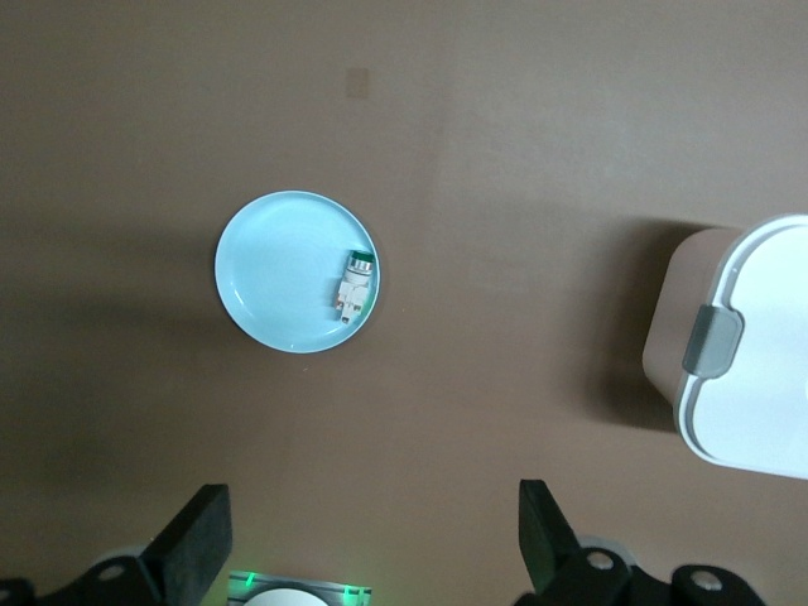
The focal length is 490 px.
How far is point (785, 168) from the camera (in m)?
0.538
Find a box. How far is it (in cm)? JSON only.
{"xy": [756, 354], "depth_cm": 43.2}
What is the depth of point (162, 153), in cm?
53.3
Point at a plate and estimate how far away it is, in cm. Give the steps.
Position in the image: (273, 273)
Opposite edges: (215, 272), (380, 272)
Span in the image = 380 - 215 = 165 px
True span ~ 18.8 cm
Depth = focal length * true span / span in the image = 490 * 18.8 / 165 = 55.8 cm
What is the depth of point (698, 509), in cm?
64.5
